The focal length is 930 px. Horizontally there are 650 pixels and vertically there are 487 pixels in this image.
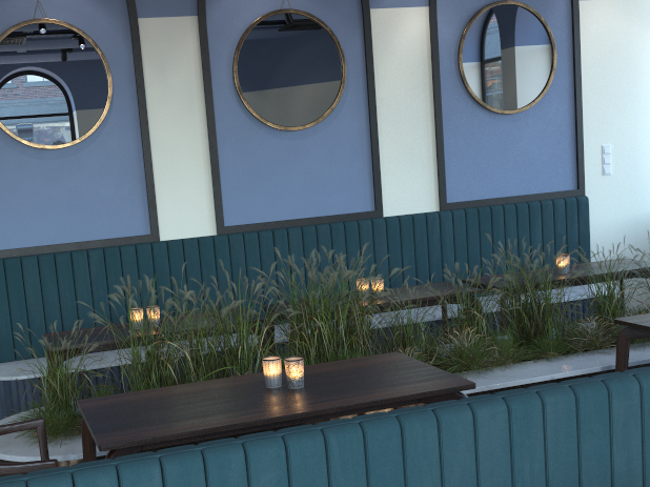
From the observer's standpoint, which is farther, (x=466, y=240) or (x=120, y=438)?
(x=466, y=240)

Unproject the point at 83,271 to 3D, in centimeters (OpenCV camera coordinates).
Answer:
(-165, 19, 627)

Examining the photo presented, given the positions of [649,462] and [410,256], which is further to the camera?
[410,256]

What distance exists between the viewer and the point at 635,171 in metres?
7.94

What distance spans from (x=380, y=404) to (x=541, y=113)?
4673 millimetres

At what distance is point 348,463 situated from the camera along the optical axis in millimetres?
2462

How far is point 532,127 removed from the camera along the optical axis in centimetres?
756

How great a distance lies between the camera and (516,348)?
5409mm

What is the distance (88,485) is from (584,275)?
4527 millimetres

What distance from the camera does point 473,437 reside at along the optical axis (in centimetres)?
260

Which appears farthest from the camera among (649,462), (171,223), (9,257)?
(171,223)

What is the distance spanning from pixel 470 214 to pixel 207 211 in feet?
6.79

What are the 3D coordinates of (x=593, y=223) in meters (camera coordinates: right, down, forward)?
(2.18, -0.16, 7.82)

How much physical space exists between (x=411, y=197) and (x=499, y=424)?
4.68 metres

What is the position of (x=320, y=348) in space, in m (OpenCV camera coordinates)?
(-0.03, 0.55, 4.85)

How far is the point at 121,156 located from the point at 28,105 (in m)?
0.70

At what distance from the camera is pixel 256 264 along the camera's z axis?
6.71 m

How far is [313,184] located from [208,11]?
1.44 meters

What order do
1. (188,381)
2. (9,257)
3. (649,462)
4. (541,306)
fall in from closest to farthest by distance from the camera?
(649,462), (188,381), (541,306), (9,257)

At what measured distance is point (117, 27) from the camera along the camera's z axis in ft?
20.8

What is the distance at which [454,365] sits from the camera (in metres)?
5.09

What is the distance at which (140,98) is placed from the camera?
21.0 feet

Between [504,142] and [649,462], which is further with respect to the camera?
[504,142]
